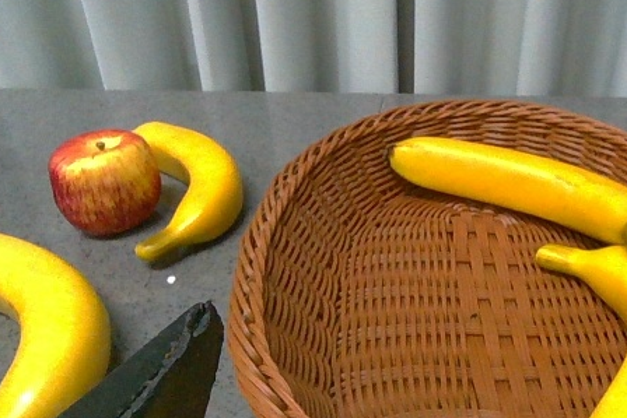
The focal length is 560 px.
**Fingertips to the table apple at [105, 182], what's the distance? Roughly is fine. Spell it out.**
Thirty-three centimetres.

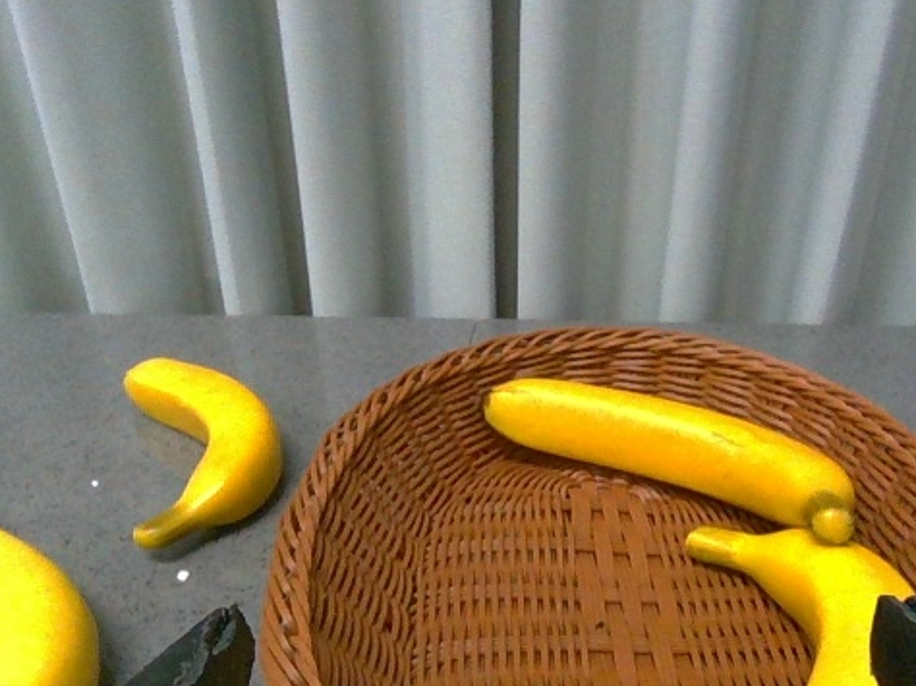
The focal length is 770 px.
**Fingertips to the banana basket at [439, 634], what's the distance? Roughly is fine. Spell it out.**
Twenty-one centimetres.

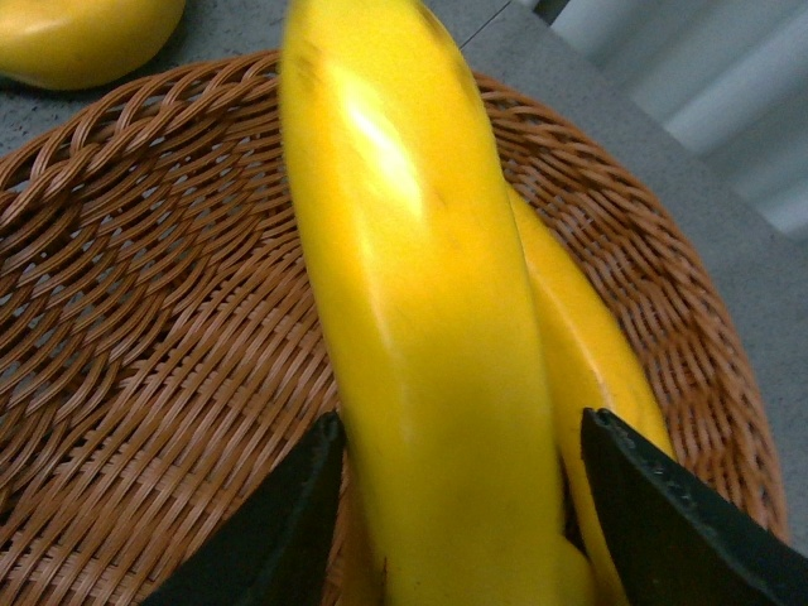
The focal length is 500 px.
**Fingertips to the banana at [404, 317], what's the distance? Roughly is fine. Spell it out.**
Three centimetres.

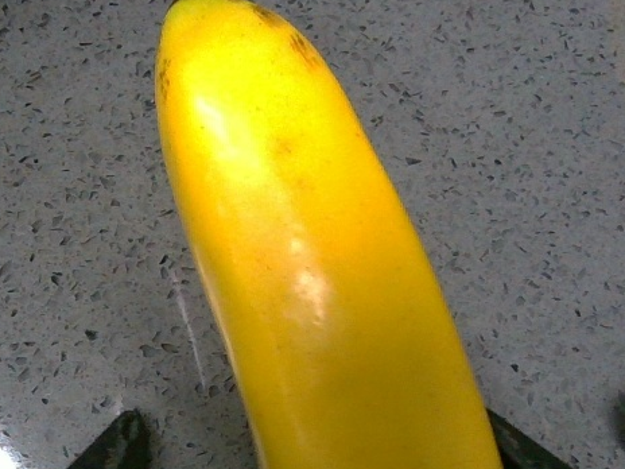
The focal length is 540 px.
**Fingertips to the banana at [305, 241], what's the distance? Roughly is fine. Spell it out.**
Four centimetres.

